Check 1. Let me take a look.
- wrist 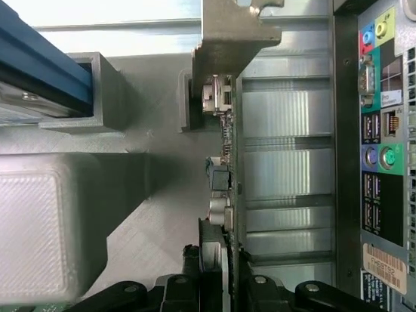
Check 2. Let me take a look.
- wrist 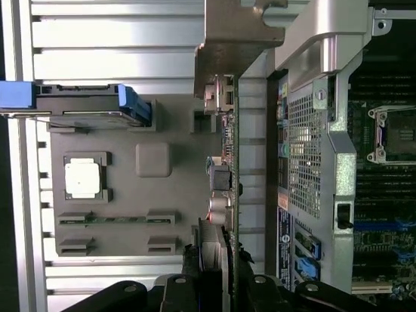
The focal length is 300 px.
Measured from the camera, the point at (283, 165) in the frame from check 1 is 201 mm away.
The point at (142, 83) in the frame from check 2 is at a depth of 383 mm.
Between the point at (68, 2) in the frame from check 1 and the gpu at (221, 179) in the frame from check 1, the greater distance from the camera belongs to the point at (68, 2) in the frame from check 1.
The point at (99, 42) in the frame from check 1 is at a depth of 194 mm.
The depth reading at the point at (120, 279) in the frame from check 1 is 191 mm.
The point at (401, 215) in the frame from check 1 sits 151 mm from the camera.
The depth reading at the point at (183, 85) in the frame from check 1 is 152 mm.
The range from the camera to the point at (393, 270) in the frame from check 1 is 156 mm.
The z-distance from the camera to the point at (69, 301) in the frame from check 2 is 389 mm.
